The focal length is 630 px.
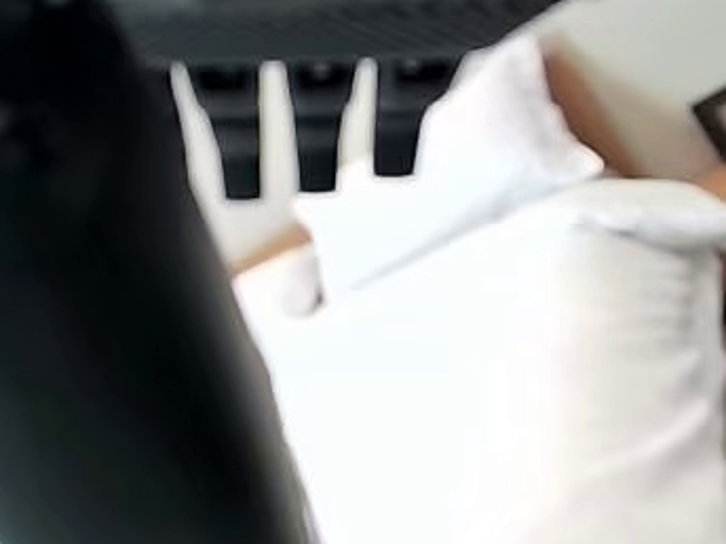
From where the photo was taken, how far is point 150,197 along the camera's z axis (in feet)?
0.21

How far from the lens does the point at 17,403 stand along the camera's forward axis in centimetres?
6.2

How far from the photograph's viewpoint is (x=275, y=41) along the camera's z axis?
0.08m

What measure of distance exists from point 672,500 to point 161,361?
0.48 metres

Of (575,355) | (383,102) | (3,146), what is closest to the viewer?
(3,146)

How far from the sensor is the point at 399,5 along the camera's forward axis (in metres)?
0.07

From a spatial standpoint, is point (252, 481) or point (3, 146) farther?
point (252, 481)

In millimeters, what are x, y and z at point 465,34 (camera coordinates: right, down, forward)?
(13, -31, 81)

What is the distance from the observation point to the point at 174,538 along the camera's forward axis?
75mm

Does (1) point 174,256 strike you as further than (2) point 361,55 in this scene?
No

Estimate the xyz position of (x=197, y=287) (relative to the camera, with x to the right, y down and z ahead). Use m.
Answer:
(-0.019, 0.002, 0.069)

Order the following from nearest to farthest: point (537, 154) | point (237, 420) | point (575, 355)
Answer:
point (237, 420)
point (575, 355)
point (537, 154)

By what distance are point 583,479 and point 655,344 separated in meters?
0.26

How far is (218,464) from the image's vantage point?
0.249ft

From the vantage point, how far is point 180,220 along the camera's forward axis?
67mm

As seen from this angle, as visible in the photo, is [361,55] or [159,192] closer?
[159,192]

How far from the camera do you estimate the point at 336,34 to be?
81 millimetres

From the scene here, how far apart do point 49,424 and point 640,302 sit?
0.77 meters

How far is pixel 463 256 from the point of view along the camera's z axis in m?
1.22

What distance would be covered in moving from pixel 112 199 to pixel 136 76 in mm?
13

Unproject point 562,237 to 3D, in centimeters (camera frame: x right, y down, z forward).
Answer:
(30.5, -5.6, 101.0)

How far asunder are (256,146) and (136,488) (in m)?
0.09
